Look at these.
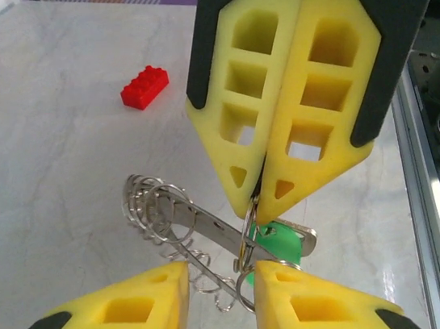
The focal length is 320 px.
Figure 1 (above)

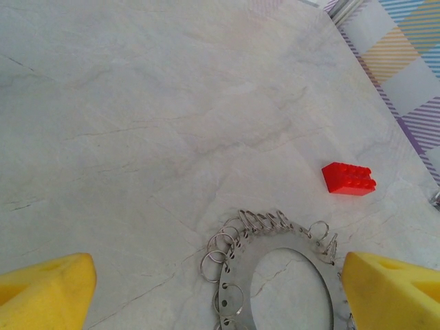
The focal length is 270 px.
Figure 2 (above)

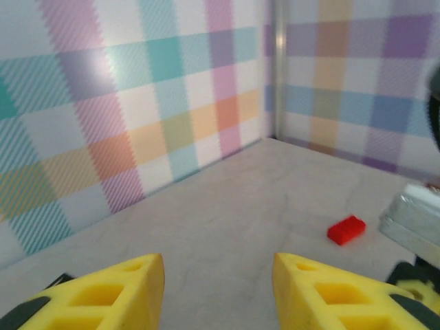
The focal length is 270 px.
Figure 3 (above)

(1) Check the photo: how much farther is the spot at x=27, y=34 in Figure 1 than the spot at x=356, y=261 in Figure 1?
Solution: Approx. 30.4 cm
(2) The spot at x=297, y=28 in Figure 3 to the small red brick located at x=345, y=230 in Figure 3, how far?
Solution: Approx. 59.5 cm
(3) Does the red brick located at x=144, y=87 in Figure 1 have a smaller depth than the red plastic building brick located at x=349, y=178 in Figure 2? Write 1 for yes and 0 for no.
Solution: 0
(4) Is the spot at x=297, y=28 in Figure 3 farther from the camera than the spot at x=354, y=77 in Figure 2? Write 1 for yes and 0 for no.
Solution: 1
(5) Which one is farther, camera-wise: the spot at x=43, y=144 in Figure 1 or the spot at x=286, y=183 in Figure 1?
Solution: The spot at x=43, y=144 in Figure 1
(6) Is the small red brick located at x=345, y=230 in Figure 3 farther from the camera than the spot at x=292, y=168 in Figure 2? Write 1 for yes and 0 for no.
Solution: 1
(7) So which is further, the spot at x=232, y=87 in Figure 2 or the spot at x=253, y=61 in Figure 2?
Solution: The spot at x=253, y=61 in Figure 2
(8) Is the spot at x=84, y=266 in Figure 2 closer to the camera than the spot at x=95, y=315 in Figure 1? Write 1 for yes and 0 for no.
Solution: 0
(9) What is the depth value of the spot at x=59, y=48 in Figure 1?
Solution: Approx. 52.0 cm
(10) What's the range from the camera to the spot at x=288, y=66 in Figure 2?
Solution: Approx. 40.3 cm
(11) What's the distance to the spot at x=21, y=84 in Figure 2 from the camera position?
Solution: Approx. 19.5 cm
